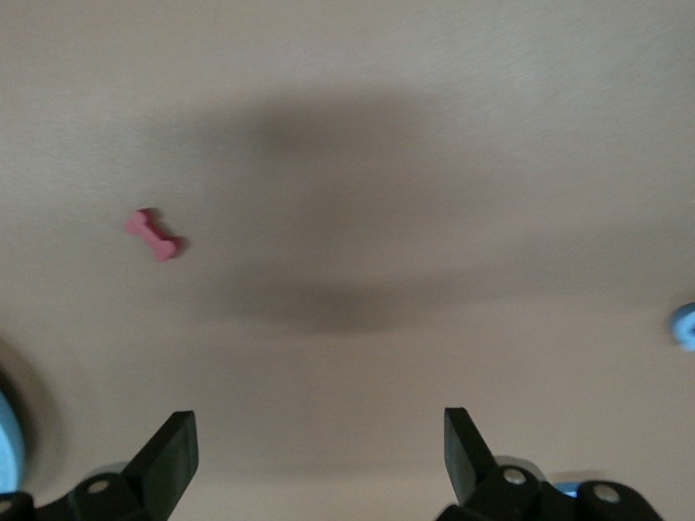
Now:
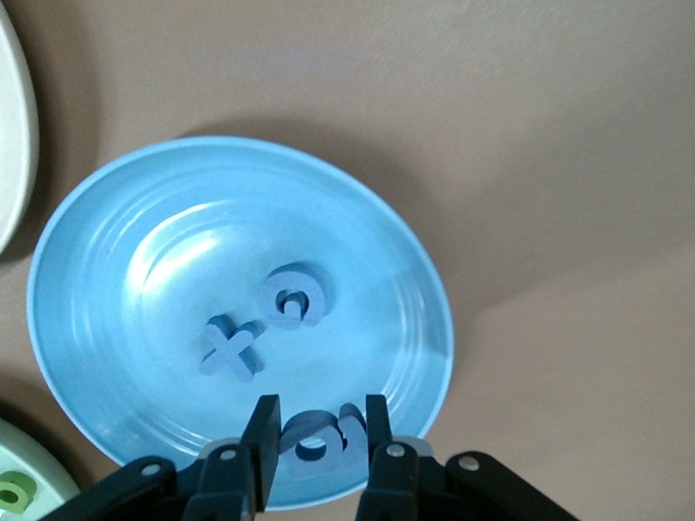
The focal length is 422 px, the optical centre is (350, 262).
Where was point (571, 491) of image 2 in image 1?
out of view
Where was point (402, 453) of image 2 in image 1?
on the gripper
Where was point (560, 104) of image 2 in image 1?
[129, 371]
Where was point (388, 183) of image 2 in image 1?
[28, 372]
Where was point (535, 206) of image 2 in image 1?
[115, 415]
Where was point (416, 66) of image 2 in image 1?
[48, 322]
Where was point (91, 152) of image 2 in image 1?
out of view
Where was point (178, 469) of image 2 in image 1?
on the gripper
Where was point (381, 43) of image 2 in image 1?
[28, 304]
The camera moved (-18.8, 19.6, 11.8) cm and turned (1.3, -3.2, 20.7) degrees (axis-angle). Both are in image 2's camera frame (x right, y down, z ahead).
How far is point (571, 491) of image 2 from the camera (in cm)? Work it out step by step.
Same point in image 1: out of view, so can't triangulate
Estimated depth ≈ 25.2 cm
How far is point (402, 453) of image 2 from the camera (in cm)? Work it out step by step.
Same point in image 1: it moves with the camera, so can't triangulate
Estimated depth ≈ 11.5 cm
